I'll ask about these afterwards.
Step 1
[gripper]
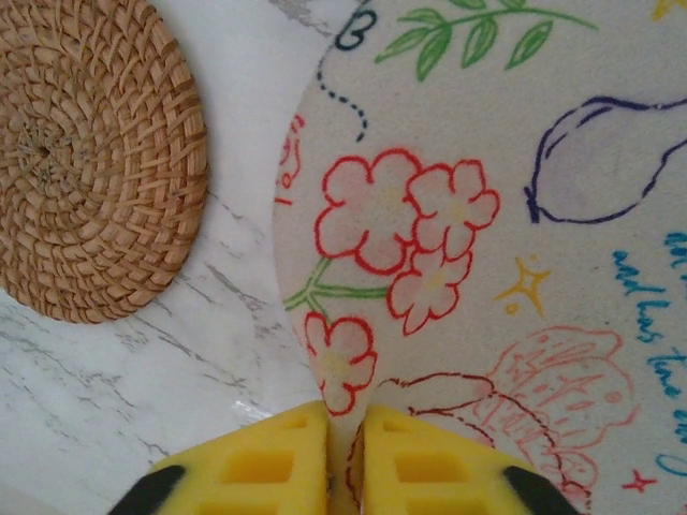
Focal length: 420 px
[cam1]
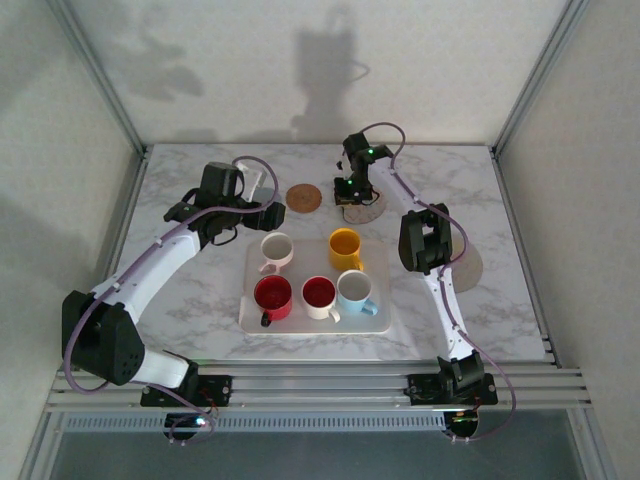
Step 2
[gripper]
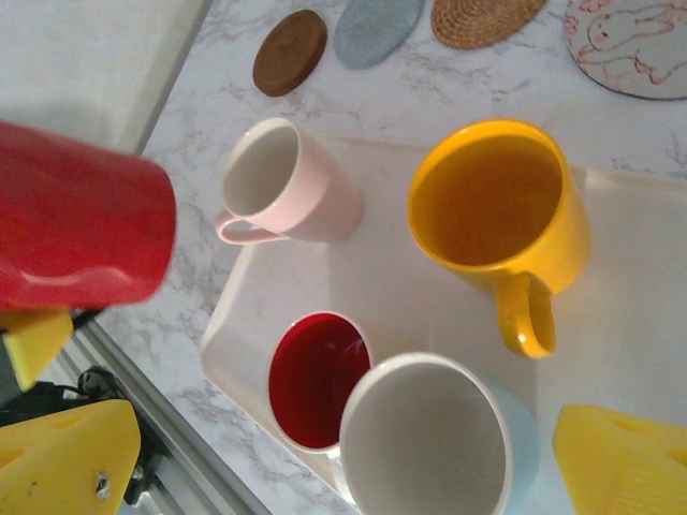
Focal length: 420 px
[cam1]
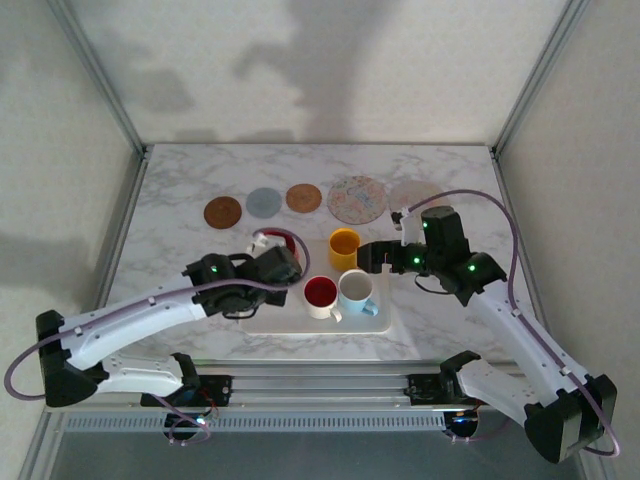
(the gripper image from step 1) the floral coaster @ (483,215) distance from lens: 9.9 cm
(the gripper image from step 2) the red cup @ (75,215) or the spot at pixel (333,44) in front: the red cup @ (75,215)
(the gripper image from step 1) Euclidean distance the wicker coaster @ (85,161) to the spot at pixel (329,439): 10.4 cm
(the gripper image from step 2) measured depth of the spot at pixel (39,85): 60.4 cm
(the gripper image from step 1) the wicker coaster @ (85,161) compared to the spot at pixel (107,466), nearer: the wicker coaster @ (85,161)
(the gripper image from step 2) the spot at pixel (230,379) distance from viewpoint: 40.9 cm
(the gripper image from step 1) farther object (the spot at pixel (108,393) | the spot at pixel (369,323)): the spot at pixel (108,393)
